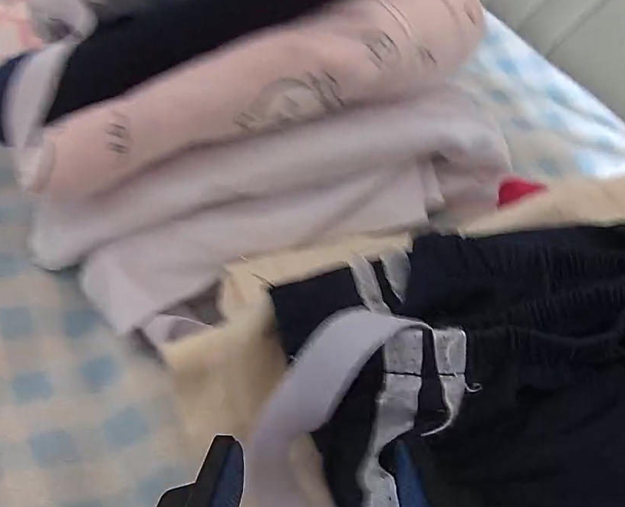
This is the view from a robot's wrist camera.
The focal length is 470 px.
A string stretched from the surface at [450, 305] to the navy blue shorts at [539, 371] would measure 38 mm.
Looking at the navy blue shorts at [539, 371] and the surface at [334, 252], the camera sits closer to the navy blue shorts at [539, 371].
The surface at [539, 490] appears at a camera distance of 127 mm.
